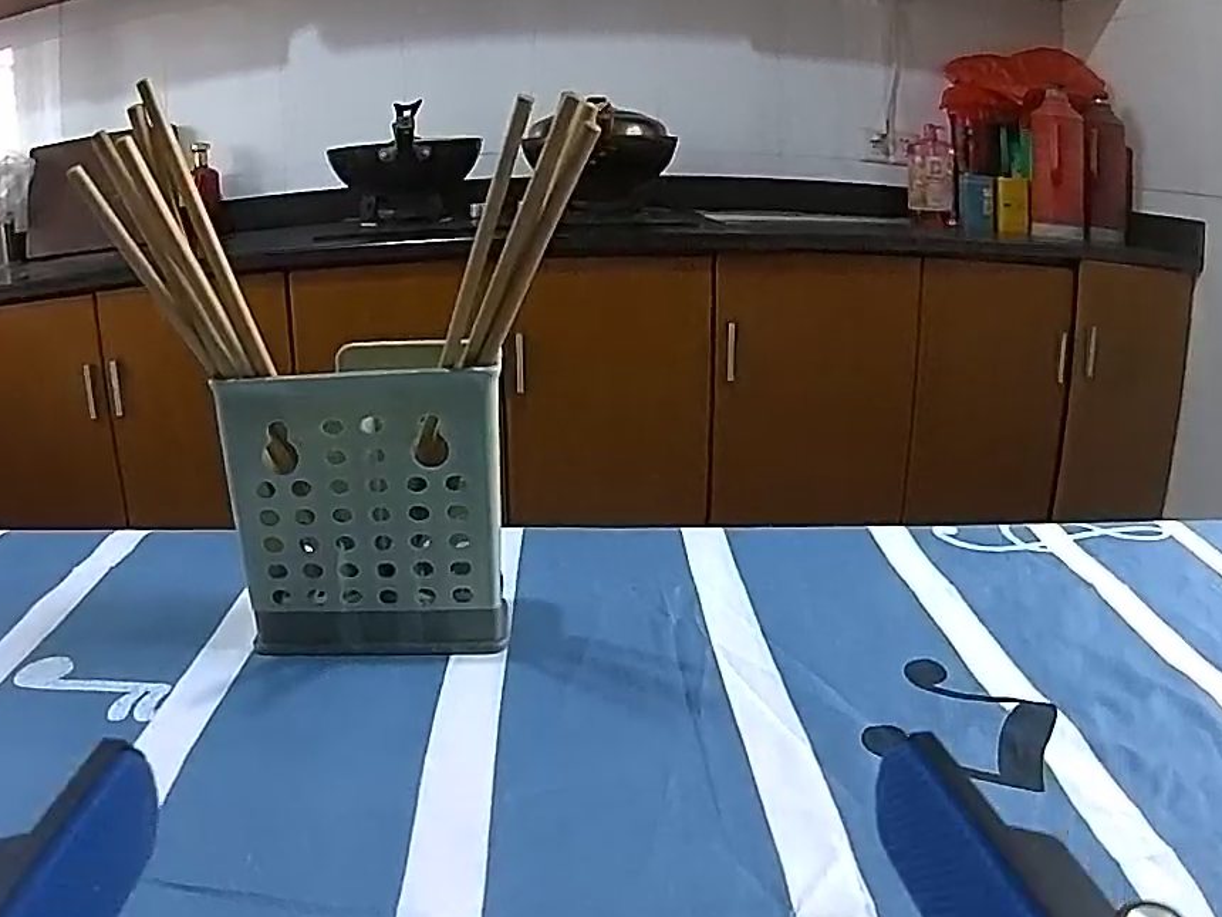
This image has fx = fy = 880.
if the fingers only open to 6 centimeters, is the utensil holder seen at (x=361, y=474) too wide for them? True or false?
Answer: True
Tell me which way the utensil holder seen at (x=361, y=474) should move sideways to be centred in the frame.
Answer: Right
